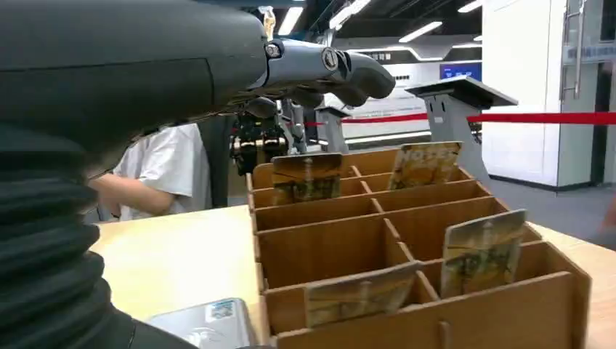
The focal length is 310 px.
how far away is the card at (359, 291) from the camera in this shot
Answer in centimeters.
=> 14.4 centimeters
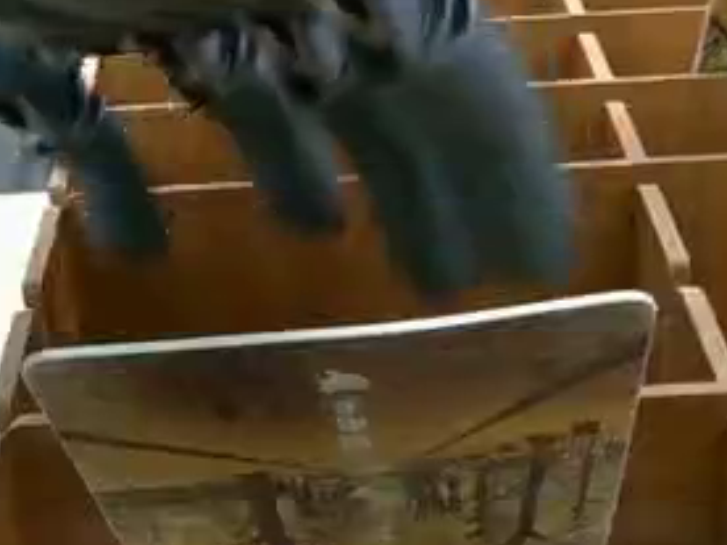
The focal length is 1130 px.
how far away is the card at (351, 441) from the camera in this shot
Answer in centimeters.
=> 10.3 centimeters
